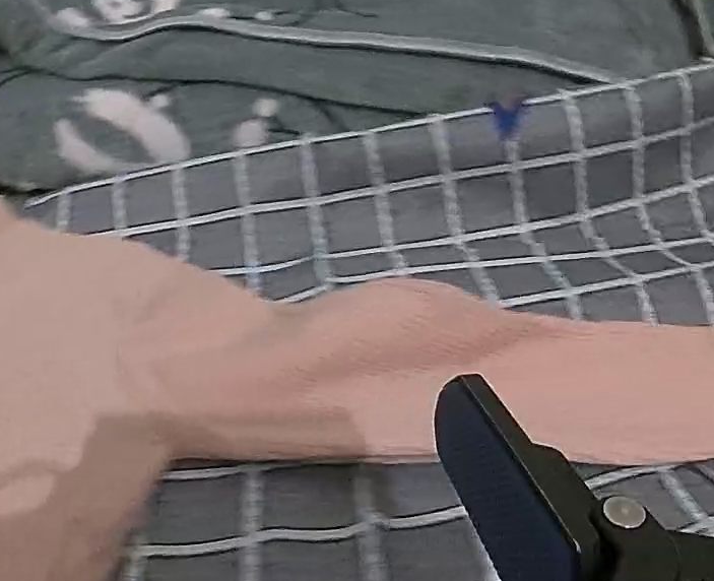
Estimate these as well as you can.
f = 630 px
Operator: If you stretched a string from the spot at [271, 379] straight to the spot at [354, 133], how long would it be?
Robot: roughly 0.178 m
Operator: Depth estimate for the spot at [628, 379], please.
Robot: roughly 0.268 m
Operator: For the log: distance between the spot at [291, 486] and the spot at [96, 346]?
Robot: roughly 0.128 m
Operator: Camera-to-spot at [354, 133] range?
Robot: roughly 0.378 m
Operator: Is the spot at [291, 486] in front of the spot at [96, 346], as seen from the camera?
Robot: yes
Operator: How far away does the spot at [169, 438] sit from the point where this was shot?
Robot: roughly 0.247 m
Operator: What's the z-distance of the spot at [271, 379] from the camera?
Robot: roughly 0.267 m
Operator: What's the depth to the spot at [394, 147]?
Robot: roughly 0.376 m
